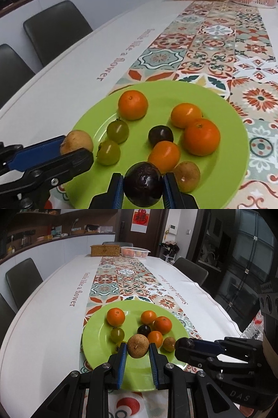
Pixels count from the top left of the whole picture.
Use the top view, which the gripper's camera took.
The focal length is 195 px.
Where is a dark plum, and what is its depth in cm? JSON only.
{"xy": [143, 184], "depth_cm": 11.0}
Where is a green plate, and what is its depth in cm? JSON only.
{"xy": [231, 193], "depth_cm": 15.3}
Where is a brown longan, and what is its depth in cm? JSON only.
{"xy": [186, 175], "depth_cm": 16.7}
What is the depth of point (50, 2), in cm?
88.0
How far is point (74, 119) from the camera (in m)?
0.303
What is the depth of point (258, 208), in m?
0.154
